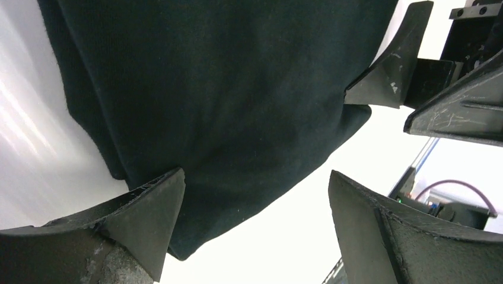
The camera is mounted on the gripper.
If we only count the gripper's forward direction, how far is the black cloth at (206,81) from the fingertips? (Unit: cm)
3.1
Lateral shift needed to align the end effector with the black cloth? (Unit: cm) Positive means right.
-2.5
